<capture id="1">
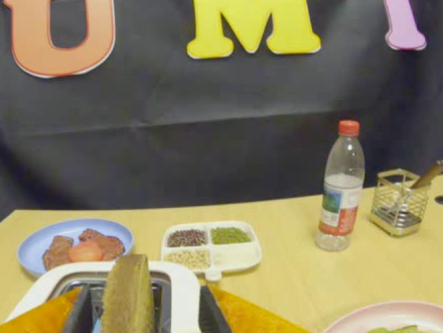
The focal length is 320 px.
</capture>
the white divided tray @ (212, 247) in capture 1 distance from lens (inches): 20.5
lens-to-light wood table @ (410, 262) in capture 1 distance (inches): 17.2
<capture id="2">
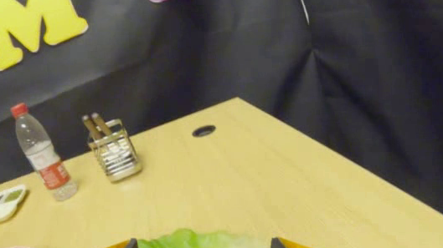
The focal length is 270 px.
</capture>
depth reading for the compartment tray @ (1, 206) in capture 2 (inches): 17.8
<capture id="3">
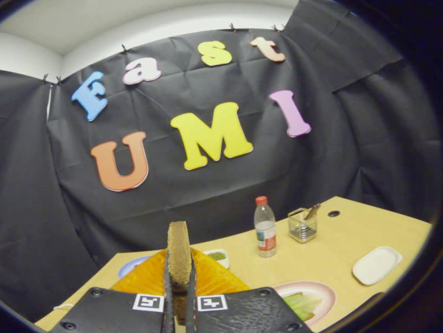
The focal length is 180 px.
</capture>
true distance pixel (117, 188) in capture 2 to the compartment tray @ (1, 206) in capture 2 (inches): 13.5
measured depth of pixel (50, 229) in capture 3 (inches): 18.7
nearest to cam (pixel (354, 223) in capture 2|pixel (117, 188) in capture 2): pixel (354, 223) in capture 2
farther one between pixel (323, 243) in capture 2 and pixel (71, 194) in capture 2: pixel (71, 194) in capture 2
